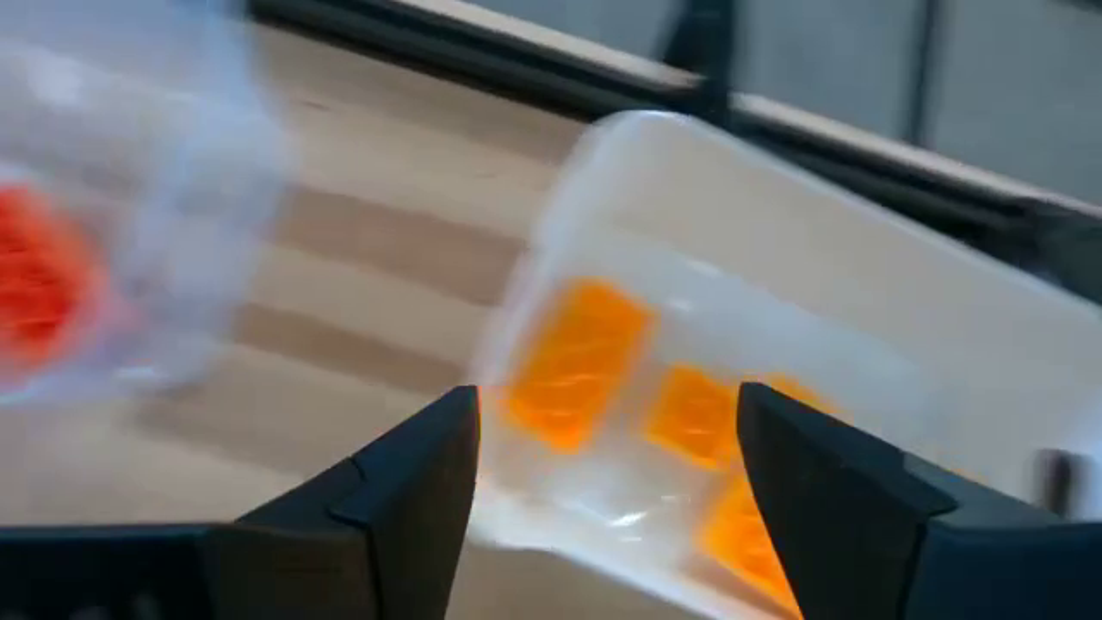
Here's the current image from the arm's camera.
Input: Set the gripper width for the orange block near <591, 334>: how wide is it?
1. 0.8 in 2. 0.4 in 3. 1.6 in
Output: 3
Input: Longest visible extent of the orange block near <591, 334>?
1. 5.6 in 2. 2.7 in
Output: 2
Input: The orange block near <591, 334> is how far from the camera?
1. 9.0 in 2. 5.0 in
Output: 1
